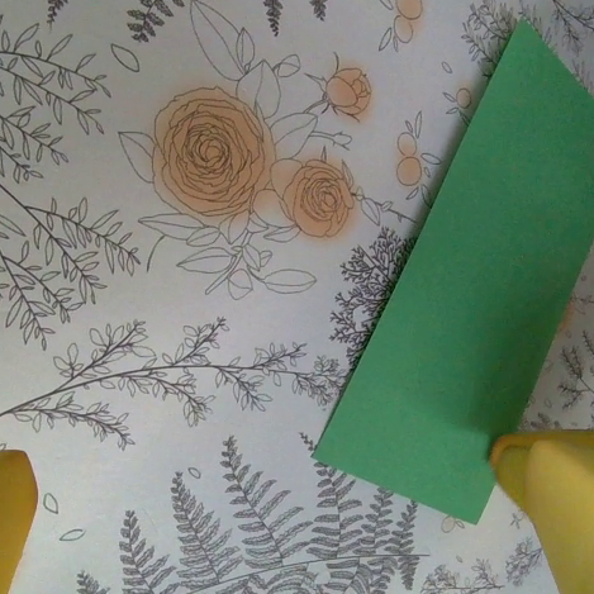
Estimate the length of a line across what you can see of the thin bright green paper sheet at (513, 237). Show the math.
Actual size ≈ 20.4 cm
Endpoints: (394, 490), (584, 88)
Size in pixels = √((584 - 394)² + (490 - 88)²) = 445 px
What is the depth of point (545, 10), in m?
0.219
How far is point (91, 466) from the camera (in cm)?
14.4
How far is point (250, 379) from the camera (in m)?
0.166
